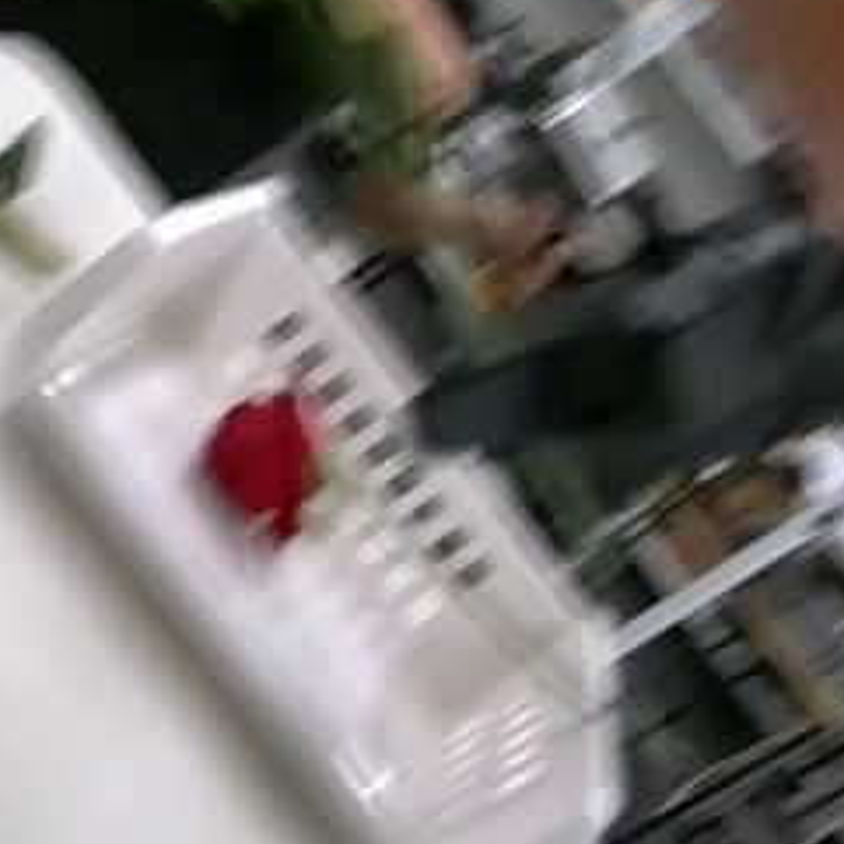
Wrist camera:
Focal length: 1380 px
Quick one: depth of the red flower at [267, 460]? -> 75.5 cm.
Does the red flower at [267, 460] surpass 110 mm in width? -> Nope
